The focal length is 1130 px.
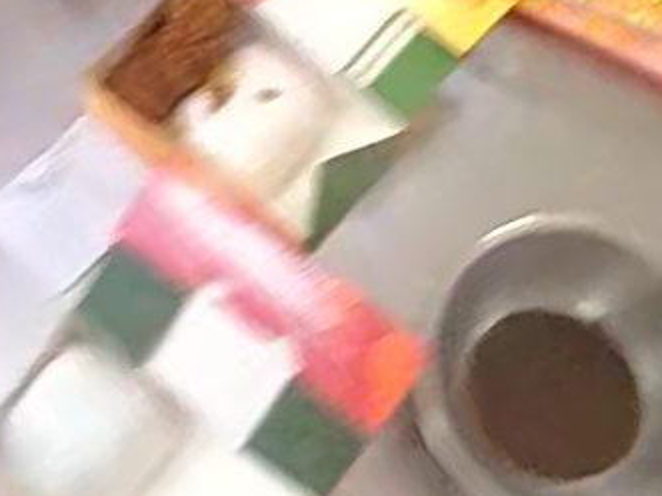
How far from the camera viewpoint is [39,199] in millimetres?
717

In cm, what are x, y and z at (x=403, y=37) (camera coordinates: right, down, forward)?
(4.5, -13.2, 70.0)

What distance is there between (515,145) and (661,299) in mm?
216

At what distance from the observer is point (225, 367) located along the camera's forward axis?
2.021ft

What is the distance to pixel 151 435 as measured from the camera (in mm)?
647

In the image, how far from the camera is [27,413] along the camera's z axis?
632 millimetres

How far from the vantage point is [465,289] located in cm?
66.6

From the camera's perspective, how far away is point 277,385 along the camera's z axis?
1.985 ft

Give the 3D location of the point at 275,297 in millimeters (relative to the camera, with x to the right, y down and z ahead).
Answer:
(-30, 25, 600)

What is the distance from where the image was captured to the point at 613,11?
776 mm

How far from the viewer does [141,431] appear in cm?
64.3

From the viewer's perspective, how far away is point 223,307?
0.608 m

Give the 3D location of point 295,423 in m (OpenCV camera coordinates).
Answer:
(-0.019, 0.090, 0.607)
